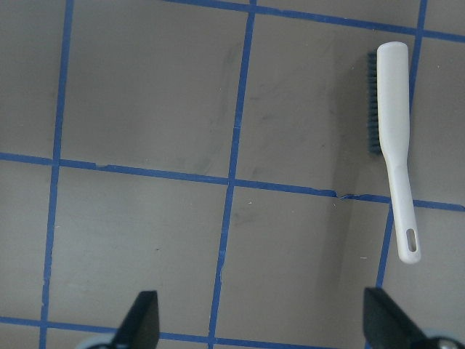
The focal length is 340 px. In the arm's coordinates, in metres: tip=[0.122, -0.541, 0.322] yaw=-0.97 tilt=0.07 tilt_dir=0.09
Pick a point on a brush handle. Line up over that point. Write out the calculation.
Brush handle: at (393, 54)
Spot straight below the gripper: (236, 207)
Error right in the picture: about 0.197 m
Error up in the picture: about 0.195 m
Picture right, in the arm's axes = (cos(yaw), sin(yaw)) = (cos(-0.97), sin(-0.97)) = (0.565, -0.825)
Picture up, in the arm's axes = (-sin(yaw), cos(yaw)) = (0.825, 0.565)
Move = error right * picture right + error up * picture up = 0.197 * (0.565, -0.825) + 0.195 * (0.825, 0.565) = (0.272, -0.052) m
Goal = tip + move = (0.122, -0.541) + (0.272, -0.052) = (0.394, -0.593) m
Length of the move = sqrt(0.272^2 + (-0.052)^2) = 0.277 m
Lined up before the move (within 0.02 m)? 0.277 >= 0.02, so no
